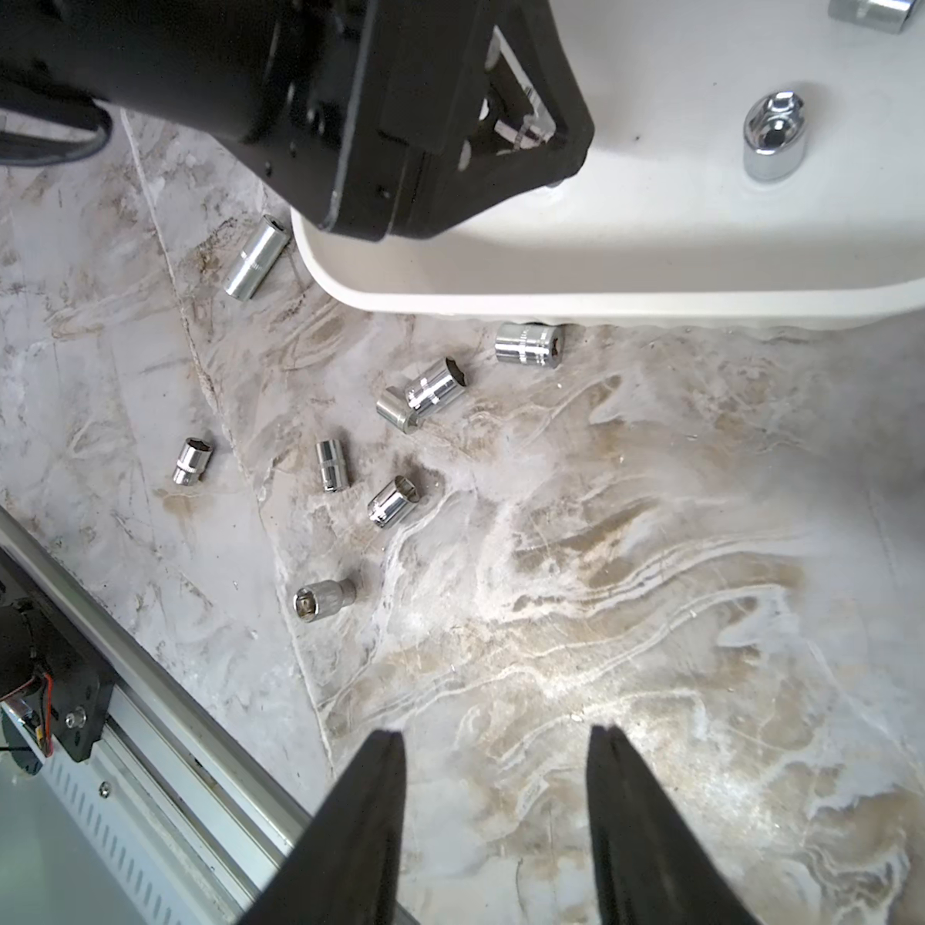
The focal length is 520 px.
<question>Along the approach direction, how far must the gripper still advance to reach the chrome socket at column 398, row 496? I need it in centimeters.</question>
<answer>about 15 cm</answer>
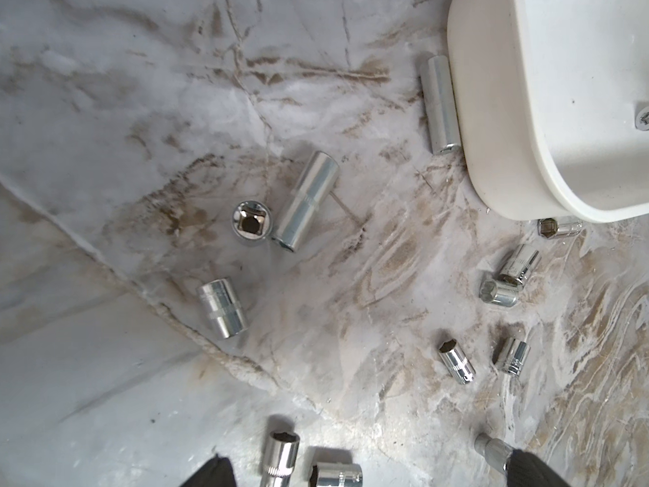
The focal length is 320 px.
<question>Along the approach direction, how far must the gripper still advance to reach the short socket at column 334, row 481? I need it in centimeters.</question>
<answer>about 4 cm</answer>
